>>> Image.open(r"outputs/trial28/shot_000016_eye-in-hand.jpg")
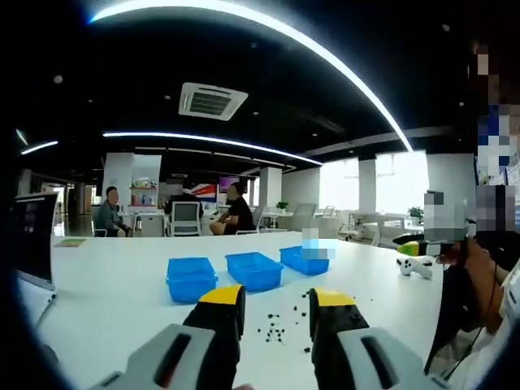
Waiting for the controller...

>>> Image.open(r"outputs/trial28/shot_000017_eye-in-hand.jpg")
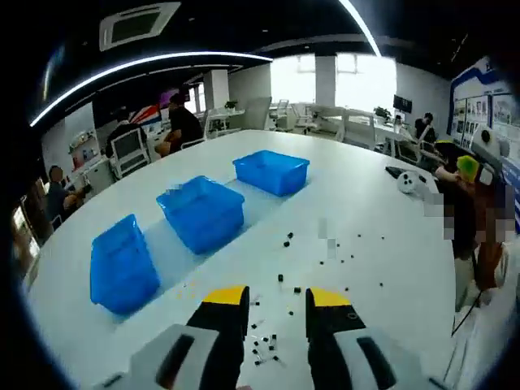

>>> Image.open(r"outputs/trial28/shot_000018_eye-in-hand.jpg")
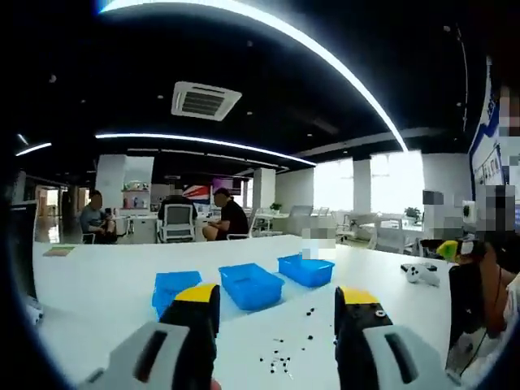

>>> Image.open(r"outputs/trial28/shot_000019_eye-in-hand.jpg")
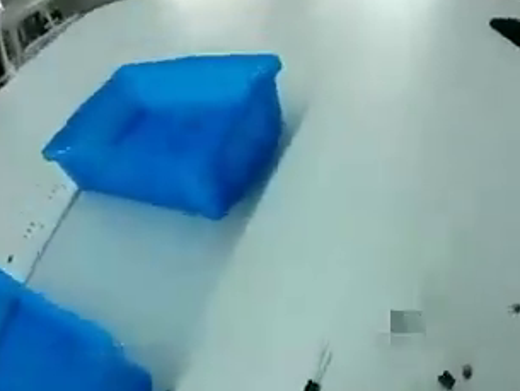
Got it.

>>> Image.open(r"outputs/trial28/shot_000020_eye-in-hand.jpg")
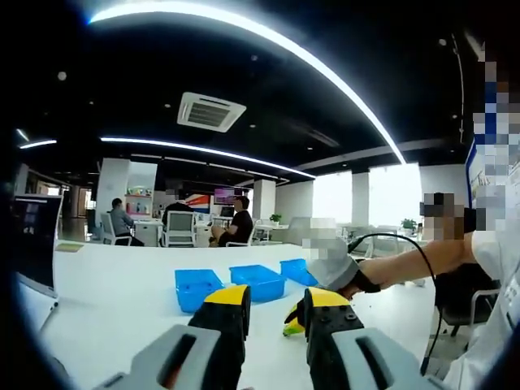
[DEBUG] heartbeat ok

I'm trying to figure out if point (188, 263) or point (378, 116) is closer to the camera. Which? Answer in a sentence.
Of point (188, 263) and point (378, 116), the one in front from the camera's view is point (188, 263).

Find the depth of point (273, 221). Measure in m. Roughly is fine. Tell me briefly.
Point (273, 221) sits 4.7 m from the camera.

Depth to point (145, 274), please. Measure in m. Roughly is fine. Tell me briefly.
The scene depth at point (145, 274) is 0.4 m.

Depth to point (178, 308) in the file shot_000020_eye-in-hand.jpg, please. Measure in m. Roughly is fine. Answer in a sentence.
The distance between the lens and point (178, 308) in the file shot_000020_eye-in-hand.jpg is 0.3 m.

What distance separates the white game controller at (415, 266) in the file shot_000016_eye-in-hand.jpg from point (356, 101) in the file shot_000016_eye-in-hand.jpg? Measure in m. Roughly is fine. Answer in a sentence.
The estimated distance from point (356, 101) in the file shot_000016_eye-in-hand.jpg to the white game controller at (415, 266) in the file shot_000016_eye-in-hand.jpg is 2.8 m.

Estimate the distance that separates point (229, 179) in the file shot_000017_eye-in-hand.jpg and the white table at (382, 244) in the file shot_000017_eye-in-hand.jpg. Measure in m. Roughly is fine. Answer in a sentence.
As the crow flies, point (229, 179) in the file shot_000017_eye-in-hand.jpg to the white table at (382, 244) in the file shot_000017_eye-in-hand.jpg is 0.4 m.

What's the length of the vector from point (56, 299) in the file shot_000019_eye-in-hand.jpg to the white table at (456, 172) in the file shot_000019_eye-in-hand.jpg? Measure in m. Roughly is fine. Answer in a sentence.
The actual distance between point (56, 299) in the file shot_000019_eye-in-hand.jpg and the white table at (456, 172) in the file shot_000019_eye-in-hand.jpg is close to 0.3 m.

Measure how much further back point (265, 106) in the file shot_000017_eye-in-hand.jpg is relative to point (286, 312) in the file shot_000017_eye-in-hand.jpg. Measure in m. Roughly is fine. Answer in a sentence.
How much farther point (265, 106) in the file shot_000017_eye-in-hand.jpg is than point (286, 312) in the file shot_000017_eye-in-hand.jpg from the camera: 1.1 m.

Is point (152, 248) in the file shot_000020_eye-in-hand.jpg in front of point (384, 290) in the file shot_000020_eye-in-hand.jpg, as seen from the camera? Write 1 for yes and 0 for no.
0

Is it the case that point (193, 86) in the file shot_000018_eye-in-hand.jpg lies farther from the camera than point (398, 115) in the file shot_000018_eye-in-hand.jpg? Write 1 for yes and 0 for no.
0

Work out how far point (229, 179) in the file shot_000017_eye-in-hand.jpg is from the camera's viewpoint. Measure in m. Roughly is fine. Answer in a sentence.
From where the picture was taken, point (229, 179) in the file shot_000017_eye-in-hand.jpg is about 0.5 m away.

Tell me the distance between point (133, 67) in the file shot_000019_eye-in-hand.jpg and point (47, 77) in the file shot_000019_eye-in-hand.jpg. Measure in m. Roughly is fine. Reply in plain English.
Straight-line distance, point (133, 67) in the file shot_000019_eye-in-hand.jpg to point (47, 77) in the file shot_000019_eye-in-hand.jpg: 0.4 m.

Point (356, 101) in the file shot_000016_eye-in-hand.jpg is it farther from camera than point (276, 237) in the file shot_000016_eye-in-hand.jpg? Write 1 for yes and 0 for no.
1

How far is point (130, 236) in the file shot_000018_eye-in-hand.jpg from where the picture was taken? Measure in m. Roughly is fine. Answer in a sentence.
The depth of point (130, 236) in the file shot_000018_eye-in-hand.jpg is 2.2 m.

